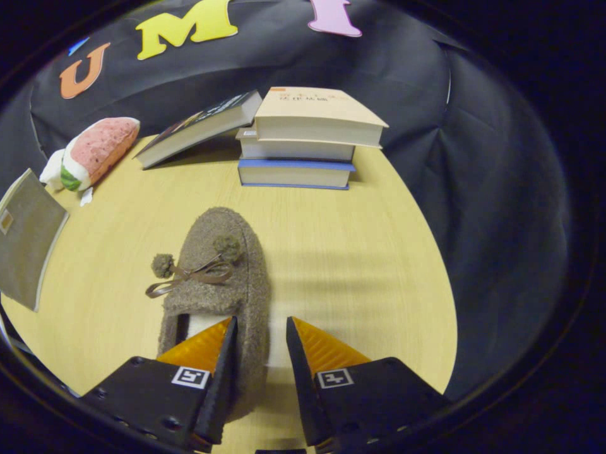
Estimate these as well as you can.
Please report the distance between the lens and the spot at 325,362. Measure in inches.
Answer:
3.1 in.
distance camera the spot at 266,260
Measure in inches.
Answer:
8.1 in.
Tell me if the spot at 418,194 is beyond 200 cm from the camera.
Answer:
Nope.
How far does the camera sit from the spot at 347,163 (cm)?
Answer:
28.2 cm.
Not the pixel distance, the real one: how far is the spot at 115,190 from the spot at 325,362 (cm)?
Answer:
46.2 cm.
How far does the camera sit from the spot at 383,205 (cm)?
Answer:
28.7 cm.
